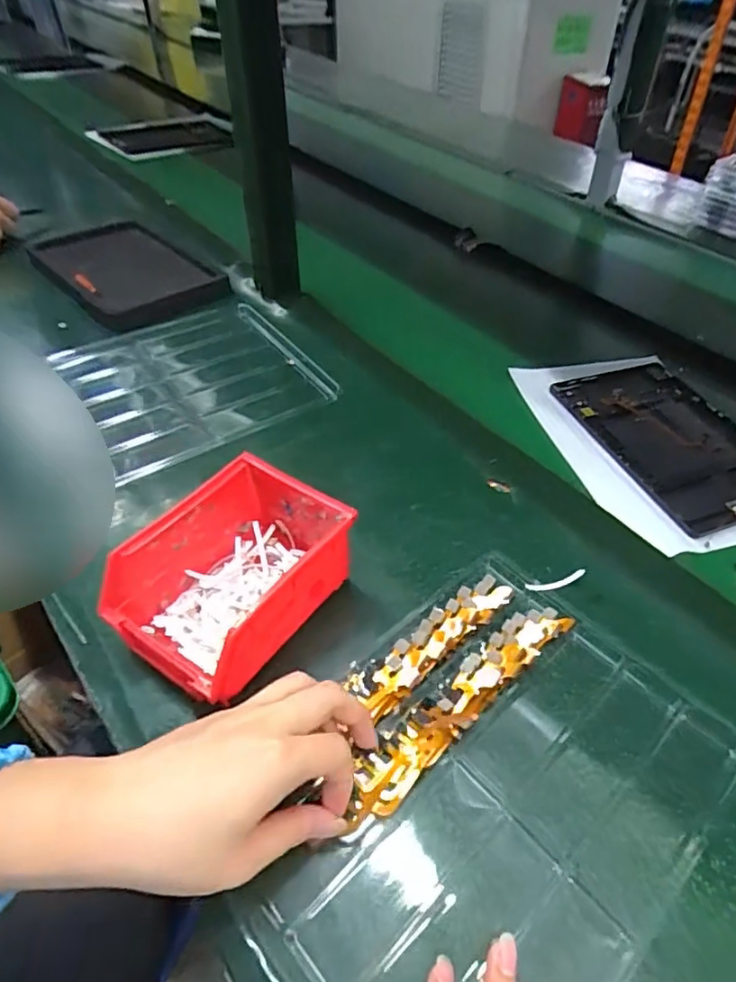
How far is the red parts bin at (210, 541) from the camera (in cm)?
39.3
